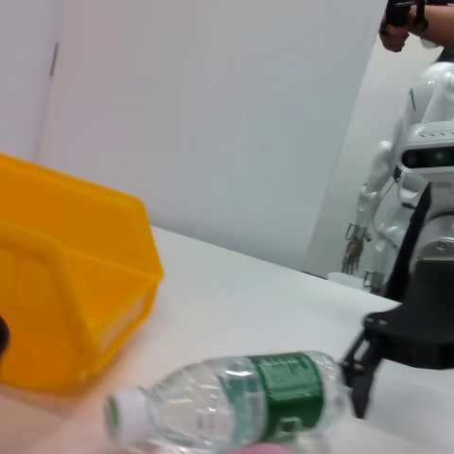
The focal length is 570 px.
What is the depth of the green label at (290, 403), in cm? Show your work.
True span: about 5.5 cm
Endpoints: (282, 354), (296, 432)
Span in the image = sqrt((296 - 282)^2 + (432 - 354)^2) = 79 px
Depth = focal length * true span / span in the image = 570 * 5.5 / 79 = 39.7 cm
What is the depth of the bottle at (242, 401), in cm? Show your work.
True span: about 17.5 cm
Endpoints: (105, 419), (344, 389)
Span in the image = sqrt((344 - 105)^2 + (419 - 389)^2) = 241 px
Depth = focal length * true span / span in the image = 570 * 17.5 / 241 = 41.4 cm
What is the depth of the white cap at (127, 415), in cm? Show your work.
True span: about 2.7 cm
Endpoints: (105, 421), (149, 411)
Span in the image = sqrt((149 - 105)^2 + (421 - 411)^2) = 45 px
Depth = focal length * true span / span in the image = 570 * 2.7 / 45 = 34.2 cm
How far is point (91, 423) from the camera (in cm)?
39.1
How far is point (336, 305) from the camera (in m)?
0.722
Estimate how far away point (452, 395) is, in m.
0.588
